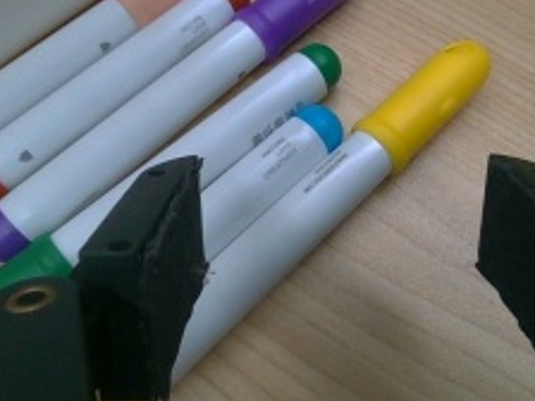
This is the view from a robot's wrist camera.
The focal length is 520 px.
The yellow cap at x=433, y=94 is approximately 0.6 inches in width.
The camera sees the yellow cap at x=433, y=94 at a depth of 5.5 inches.
